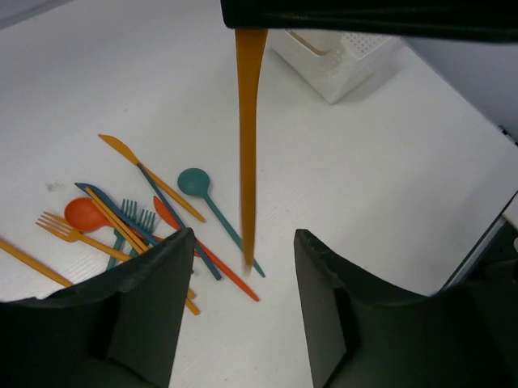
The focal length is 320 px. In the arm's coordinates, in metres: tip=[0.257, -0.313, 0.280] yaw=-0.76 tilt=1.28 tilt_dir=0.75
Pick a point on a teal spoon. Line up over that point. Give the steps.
Teal spoon: pixel (193, 181)
Going straight down, the gripper lands at: (213, 292)
Error right in the picture ≈ -0.033 m
Error up in the picture ≈ 0.141 m
Picture right, in the arm's axes = (cos(yaw), sin(yaw)) = (cos(-0.76), sin(-0.76)) = (0.725, -0.689)
Picture up, in the arm's axes = (-sin(yaw), cos(yaw)) = (0.689, 0.725)
Move = error right × picture right + error up × picture up = -0.033 × (0.725, -0.689) + 0.141 × (0.689, 0.725) = (0.073, 0.125) m
New position = tip + move = (0.257, -0.313) + (0.073, 0.125) = (0.330, -0.188) m
Distance to move = √(0.073² + 0.125²) = 0.145 m
Lined up to begin with (within 0.02 m)? 0.145 ≥ 0.02, so no
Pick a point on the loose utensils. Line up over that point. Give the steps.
Loose utensils: pixel (121, 218)
Going straight down, the gripper lands at: (213, 292)
Error right in the picture ≈ -0.116 m
Error up in the picture ≈ 0.084 m
Picture right, in the arm's axes = (cos(yaw), sin(yaw)) = (cos(-0.76), sin(-0.76)) = (0.725, -0.689)
Picture up, in the arm's axes = (-sin(yaw), cos(yaw)) = (0.689, 0.725)
Move = error right × picture right + error up × picture up = -0.116 × (0.725, -0.689) + 0.084 × (0.689, 0.725) = (-0.026, 0.141) m
New position = tip + move = (0.257, -0.313) + (-0.026, 0.141) = (0.231, -0.172) m
Distance to move = √((-0.026)² + 0.141²) = 0.143 m
Lined up to begin with (within 0.02 m)? 0.143 ≥ 0.02, so no
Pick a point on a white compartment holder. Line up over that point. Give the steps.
White compartment holder: pixel (339, 69)
Going straight down, the gripper lands at: (213, 292)
Error right in the picture ≈ 0.156 m
Error up in the picture ≈ 0.297 m
Picture right, in the arm's axes = (cos(yaw), sin(yaw)) = (cos(-0.76), sin(-0.76)) = (0.725, -0.689)
Picture up, in the arm's axes = (-sin(yaw), cos(yaw)) = (0.689, 0.725)
Move = error right × picture right + error up × picture up = 0.156 × (0.725, -0.689) + 0.297 × (0.689, 0.725) = (0.318, 0.108) m
New position = tip + move = (0.257, -0.313) + (0.318, 0.108) = (0.575, -0.205) m
Distance to move = √(0.318² + 0.108²) = 0.336 m
Lined up to begin with (within 0.02 m)? 0.336 ≥ 0.02, so no
